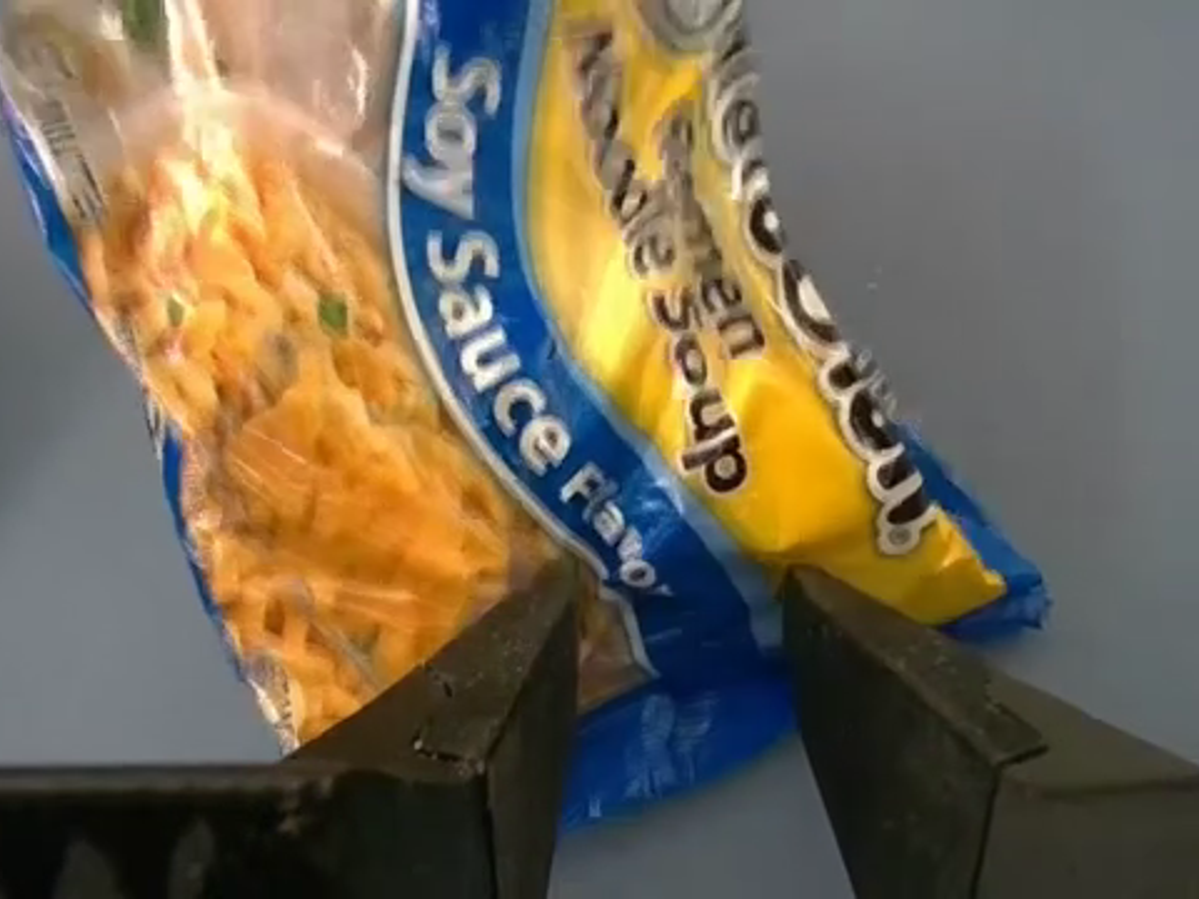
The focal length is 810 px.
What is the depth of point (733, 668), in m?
0.11
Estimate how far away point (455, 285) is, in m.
0.10
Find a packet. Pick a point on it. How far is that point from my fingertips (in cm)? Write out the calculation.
Where the fingertips would meet: at (684, 598), depth ≈ 11.0 cm
Packet: at (415, 235), depth ≈ 9.8 cm
Ahead = object depth - fingertip depth = 9.8 - 11.0 = -1.2 cm
Right of the fingertips ≈ -3.4 cm
Down from the fingertips ≈ -4.6 cm
Straight-line distance = √(ahead² + right² + down²) = √((-1.2)² + (-3.4)² + (-4.6)²) = 5.8 cm
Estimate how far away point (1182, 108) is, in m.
0.15
